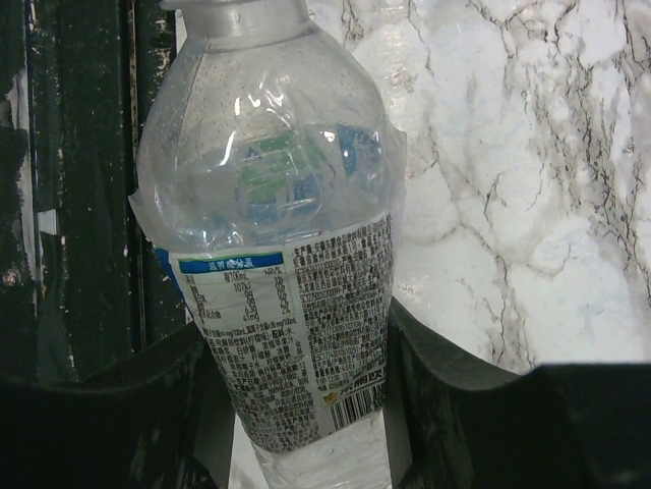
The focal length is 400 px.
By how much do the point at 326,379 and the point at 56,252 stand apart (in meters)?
0.240

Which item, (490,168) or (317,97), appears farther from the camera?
(490,168)

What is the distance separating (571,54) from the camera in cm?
23.8

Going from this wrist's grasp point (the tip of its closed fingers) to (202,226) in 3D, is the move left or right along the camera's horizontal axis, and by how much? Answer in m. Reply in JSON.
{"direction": "left", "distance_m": 0.019}

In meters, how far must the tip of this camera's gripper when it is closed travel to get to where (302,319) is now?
0.061

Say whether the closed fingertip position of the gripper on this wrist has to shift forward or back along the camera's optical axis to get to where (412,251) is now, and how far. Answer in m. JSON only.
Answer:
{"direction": "forward", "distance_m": 0.095}

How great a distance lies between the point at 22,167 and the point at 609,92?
1.211 feet

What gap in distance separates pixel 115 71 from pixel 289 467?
259mm

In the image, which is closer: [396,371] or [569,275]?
[396,371]

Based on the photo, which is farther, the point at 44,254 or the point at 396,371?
the point at 44,254

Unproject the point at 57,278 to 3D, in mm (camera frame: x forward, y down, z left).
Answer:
(258, 21, 177)

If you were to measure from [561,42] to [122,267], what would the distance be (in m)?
0.307

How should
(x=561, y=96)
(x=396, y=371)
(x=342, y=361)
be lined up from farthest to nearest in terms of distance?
(x=561, y=96) > (x=342, y=361) > (x=396, y=371)

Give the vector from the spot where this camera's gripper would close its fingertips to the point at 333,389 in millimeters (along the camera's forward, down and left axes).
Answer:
(-48, 17, -7)

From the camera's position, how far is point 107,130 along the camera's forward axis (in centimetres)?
25.6

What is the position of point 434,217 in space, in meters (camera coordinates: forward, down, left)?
(0.243, -0.018, -0.065)

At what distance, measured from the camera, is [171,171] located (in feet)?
0.256

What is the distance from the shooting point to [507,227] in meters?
0.241

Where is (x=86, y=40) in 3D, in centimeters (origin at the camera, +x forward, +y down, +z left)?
(25.6, -13.4, 15.6)

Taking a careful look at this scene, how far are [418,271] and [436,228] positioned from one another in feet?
0.093

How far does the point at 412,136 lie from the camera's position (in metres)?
0.244

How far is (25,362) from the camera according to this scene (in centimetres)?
25.5

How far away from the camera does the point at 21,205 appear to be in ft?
0.835

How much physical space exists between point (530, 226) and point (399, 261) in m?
0.082

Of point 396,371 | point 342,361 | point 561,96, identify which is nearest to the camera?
point 396,371

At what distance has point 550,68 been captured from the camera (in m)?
0.239

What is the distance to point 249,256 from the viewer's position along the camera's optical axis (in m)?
0.079
